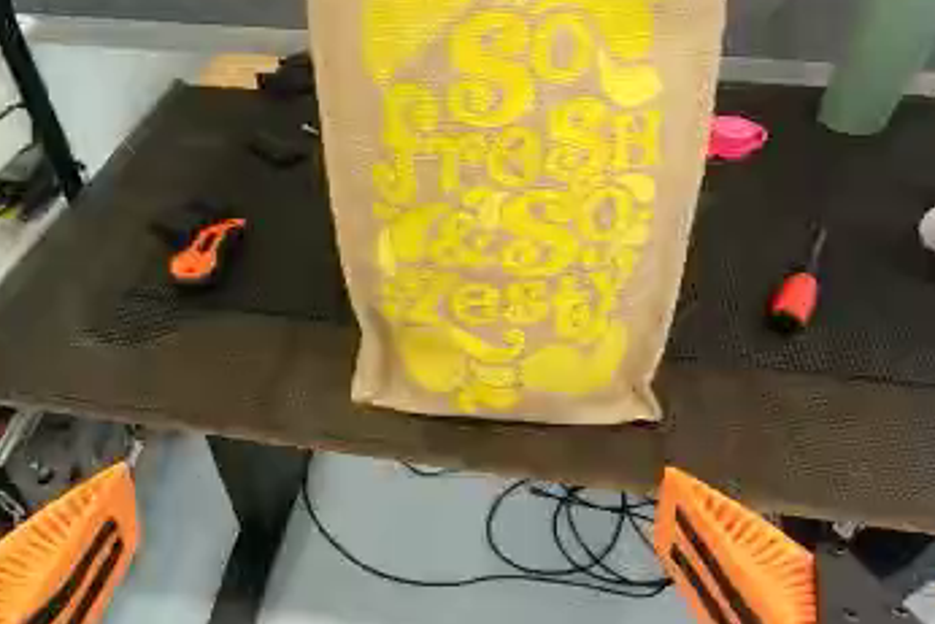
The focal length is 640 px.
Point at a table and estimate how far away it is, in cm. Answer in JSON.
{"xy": [144, 287], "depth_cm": 56.8}
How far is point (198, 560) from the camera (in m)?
1.040
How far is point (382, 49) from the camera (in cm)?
31.1
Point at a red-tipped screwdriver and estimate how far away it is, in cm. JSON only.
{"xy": [801, 287], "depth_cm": 51.8}
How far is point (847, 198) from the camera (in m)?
0.649
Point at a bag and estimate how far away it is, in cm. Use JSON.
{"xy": [522, 190], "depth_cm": 35.1}
